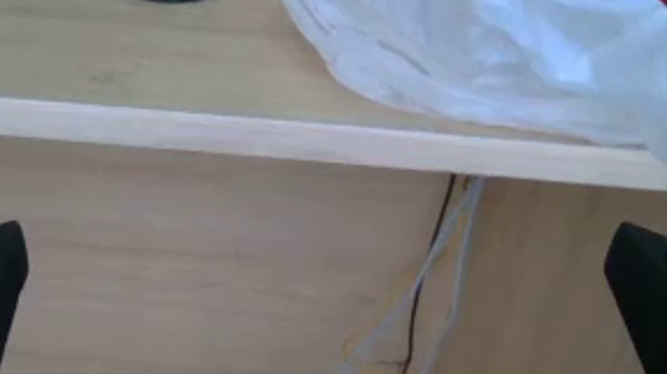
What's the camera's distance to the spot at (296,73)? 16.0 inches
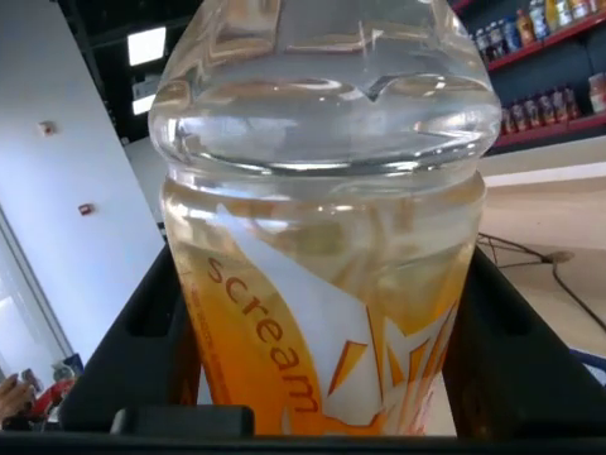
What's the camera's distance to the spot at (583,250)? 28.9 inches
